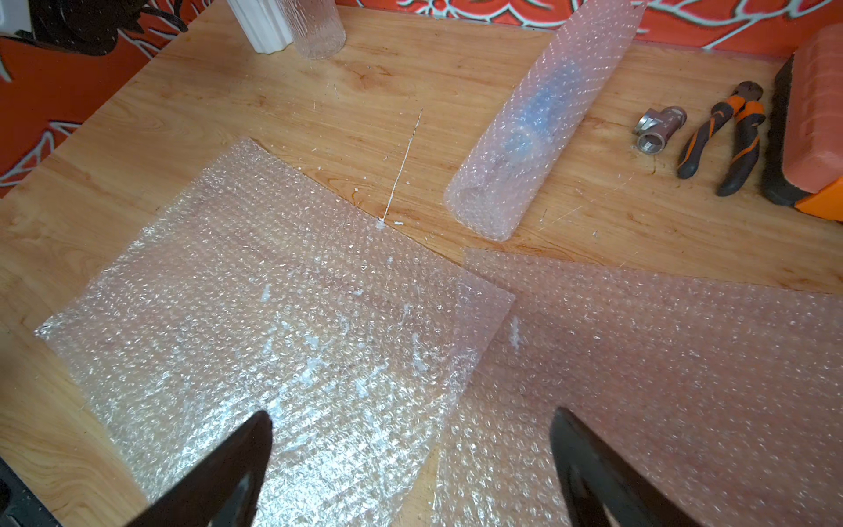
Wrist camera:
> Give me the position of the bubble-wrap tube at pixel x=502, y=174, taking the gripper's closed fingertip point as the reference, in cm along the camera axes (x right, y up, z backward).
(8.0, 12.0, -17.1)
